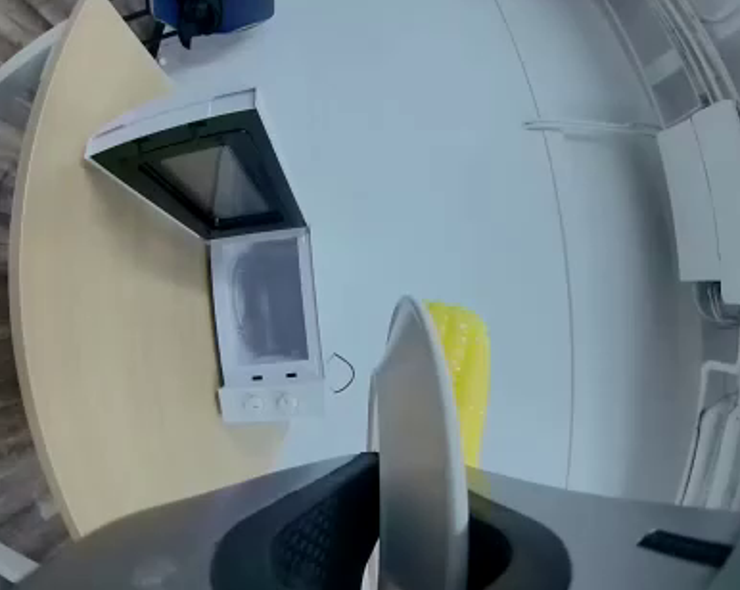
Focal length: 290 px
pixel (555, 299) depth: 118.6 cm
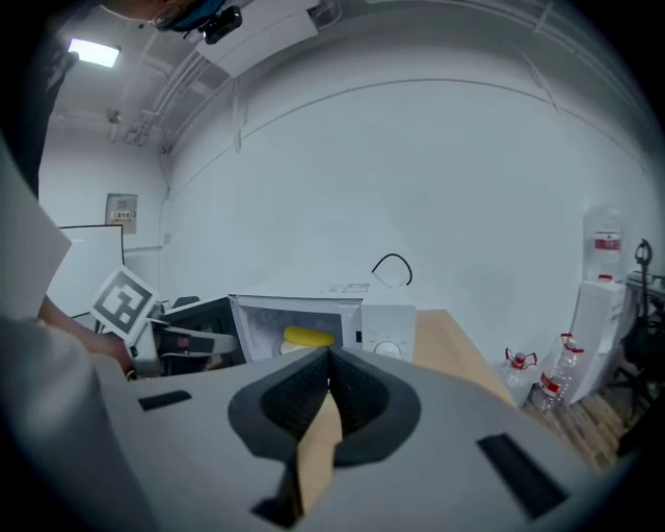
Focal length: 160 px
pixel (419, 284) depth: 69.8 cm
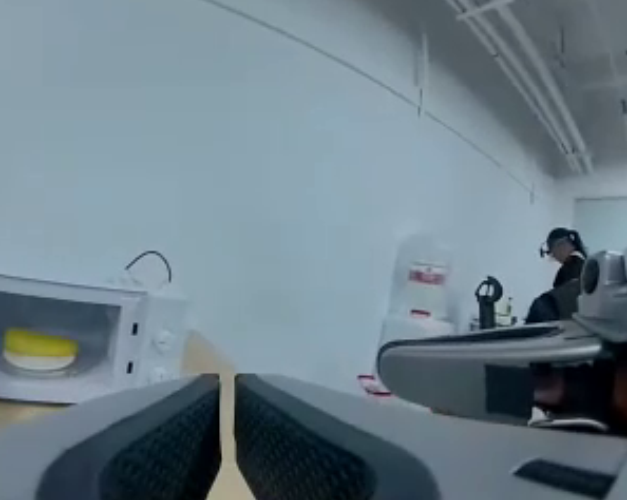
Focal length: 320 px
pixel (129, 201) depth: 91.8 cm
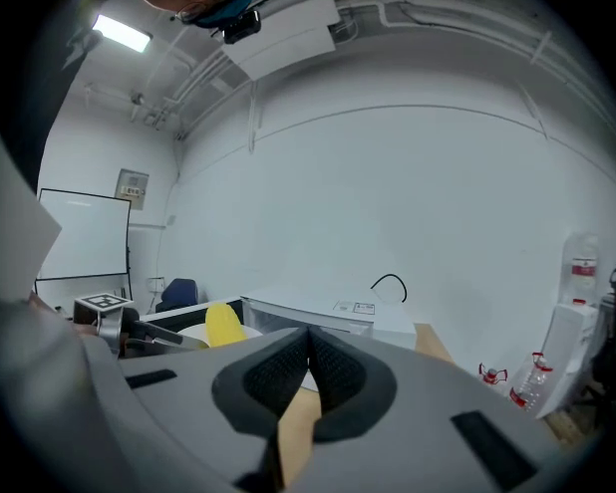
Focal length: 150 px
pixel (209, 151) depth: 141.0 cm
